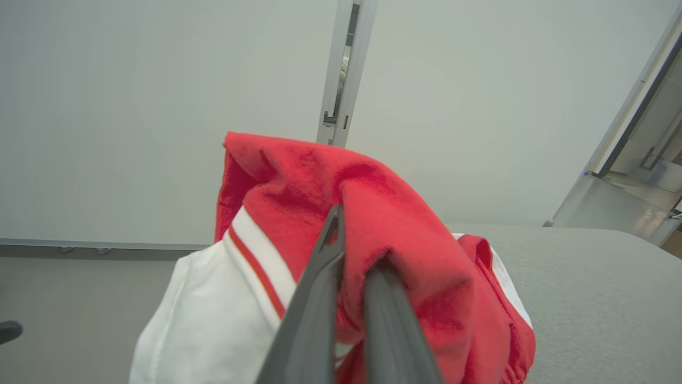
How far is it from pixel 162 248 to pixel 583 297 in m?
1.005

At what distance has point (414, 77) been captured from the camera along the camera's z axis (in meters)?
0.663

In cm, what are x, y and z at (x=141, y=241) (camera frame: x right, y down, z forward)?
(-54.3, 14.0, 69.9)

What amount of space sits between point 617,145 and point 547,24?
3627mm

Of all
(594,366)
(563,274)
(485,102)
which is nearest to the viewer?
(594,366)

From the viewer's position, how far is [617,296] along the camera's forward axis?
1.408ft

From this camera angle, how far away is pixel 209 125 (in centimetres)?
60.4

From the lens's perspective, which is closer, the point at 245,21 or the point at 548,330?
the point at 548,330

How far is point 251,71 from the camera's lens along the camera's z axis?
575 mm

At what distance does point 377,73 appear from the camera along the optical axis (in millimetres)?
640

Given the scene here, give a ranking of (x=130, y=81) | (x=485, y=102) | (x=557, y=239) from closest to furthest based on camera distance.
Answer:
(x=130, y=81), (x=557, y=239), (x=485, y=102)

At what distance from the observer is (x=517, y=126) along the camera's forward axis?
80.1 centimetres

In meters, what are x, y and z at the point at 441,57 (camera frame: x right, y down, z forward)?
(0.255, -0.334, 0.654)

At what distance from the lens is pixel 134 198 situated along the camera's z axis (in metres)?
0.641

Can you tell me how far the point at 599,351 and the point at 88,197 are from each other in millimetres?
1010

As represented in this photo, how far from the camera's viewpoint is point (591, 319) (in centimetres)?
36.6

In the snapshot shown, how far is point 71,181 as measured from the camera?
23.07 inches

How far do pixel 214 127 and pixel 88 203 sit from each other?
371mm

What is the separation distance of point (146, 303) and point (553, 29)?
4.154 feet

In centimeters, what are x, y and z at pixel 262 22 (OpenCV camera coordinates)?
(-16.2, -35.0, 53.8)

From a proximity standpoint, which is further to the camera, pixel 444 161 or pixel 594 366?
pixel 444 161

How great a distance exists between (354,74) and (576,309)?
617 millimetres

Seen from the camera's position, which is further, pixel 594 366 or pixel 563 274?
pixel 563 274
